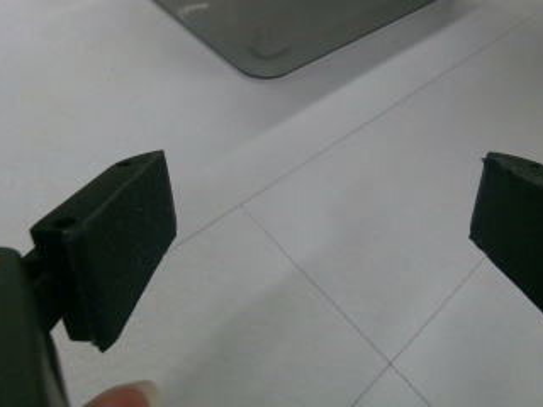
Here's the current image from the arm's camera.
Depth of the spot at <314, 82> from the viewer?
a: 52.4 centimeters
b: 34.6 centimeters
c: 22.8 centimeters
c: 22.8 centimeters
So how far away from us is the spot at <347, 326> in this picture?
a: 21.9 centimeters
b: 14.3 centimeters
b: 14.3 centimeters
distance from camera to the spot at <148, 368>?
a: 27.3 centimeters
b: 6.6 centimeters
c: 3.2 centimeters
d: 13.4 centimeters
d: 13.4 centimeters
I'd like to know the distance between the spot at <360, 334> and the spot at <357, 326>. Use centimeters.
0.3 centimeters
